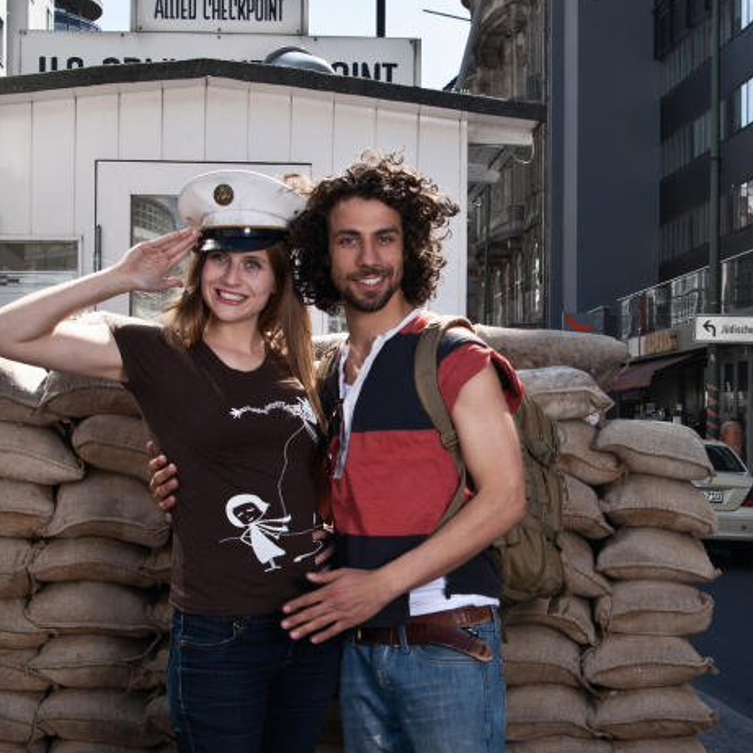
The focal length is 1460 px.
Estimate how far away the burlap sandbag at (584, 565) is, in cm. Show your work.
Edges: (563, 533), (595, 599)
True size ≈ 19.6 cm
Size in the image = √((595 − 563)² + (599 − 533)²) = 73 px
Depth = focal length × true size ÷ size in the image = 1460 × 19.6 ÷ 73 = 392.0 cm
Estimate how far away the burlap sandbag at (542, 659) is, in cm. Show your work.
Edges: (502, 653), (581, 653)
True size ≈ 21.0 cm
Size in the image = 581 − 502 = 79 px
Depth = focal length × true size ÷ size in the image = 1460 × 21.0 ÷ 79 = 388.1 cm
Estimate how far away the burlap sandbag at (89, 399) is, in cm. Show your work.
Edges: (40, 396), (139, 412)
True size ≈ 26.5 cm
Size in the image = √((139 − 40)² + (412 − 396)²) = 100 px
Depth = focal length × true size ÷ size in the image = 1460 × 26.5 ÷ 100 = 386.9 cm
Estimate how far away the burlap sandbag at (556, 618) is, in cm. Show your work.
Edges: (505, 611), (596, 636)
True size ≈ 25.3 cm
Size in the image = √((596 − 505)² + (636 − 611)²) = 94 px
Depth = focal length × true size ÷ size in the image = 1460 × 25.3 ÷ 94 = 393.0 cm
